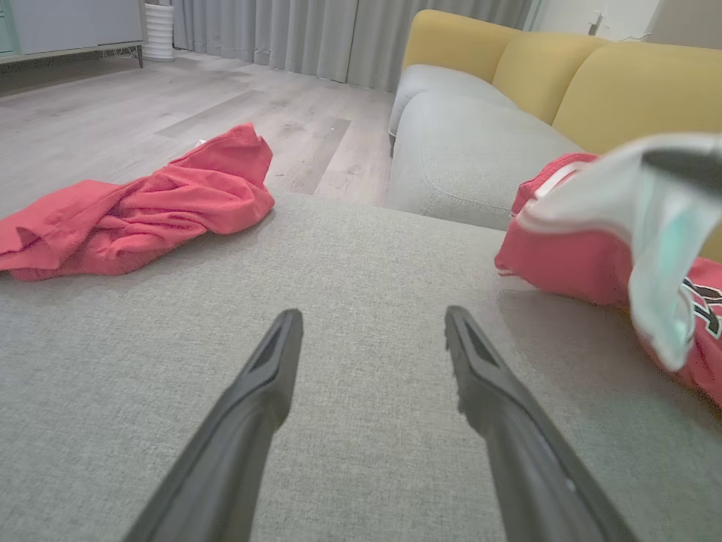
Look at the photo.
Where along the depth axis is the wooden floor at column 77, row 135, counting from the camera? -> 142.2 centimeters
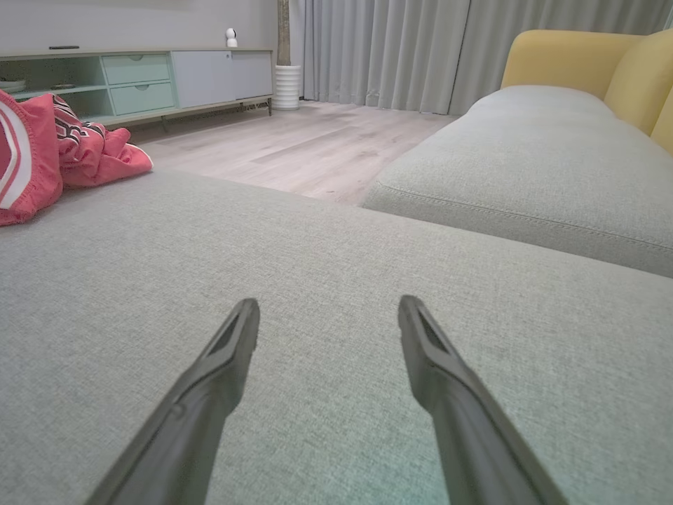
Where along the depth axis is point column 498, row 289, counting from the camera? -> 22.7 centimeters
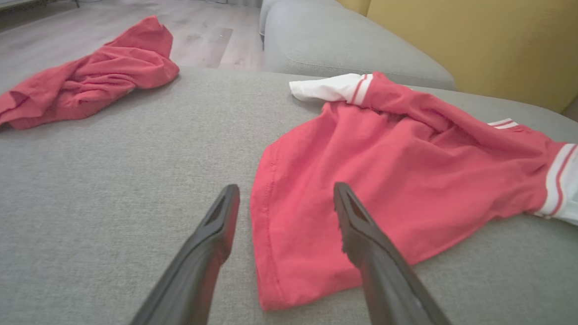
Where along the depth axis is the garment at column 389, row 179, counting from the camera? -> 22.4 centimeters
